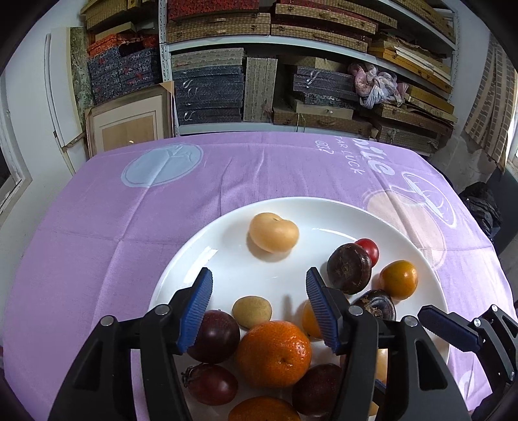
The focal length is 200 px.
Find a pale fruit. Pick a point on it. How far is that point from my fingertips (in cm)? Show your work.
Where the fingertips would meet: pixel (259, 272), depth ≈ 13.1 cm
Pale fruit: pixel (274, 234), depth ≈ 16.9 cm
Forward = object depth - fingertip depth = 16.9 - 13.1 = 3.8 cm
Right of the fingertips ≈ 1.2 cm
Down from the fingertips ≈ -2.3 cm
Total distance = √(forward² + right² + down²) = √(3.8² + 1.2² + (-2.3)²) = 4.6 cm
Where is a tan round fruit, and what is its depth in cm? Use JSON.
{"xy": [252, 310], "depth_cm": 13.2}
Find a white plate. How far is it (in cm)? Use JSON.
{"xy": [243, 271], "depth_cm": 17.6}
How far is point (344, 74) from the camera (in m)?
0.819
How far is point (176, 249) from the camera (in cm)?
20.2
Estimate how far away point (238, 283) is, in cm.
16.9
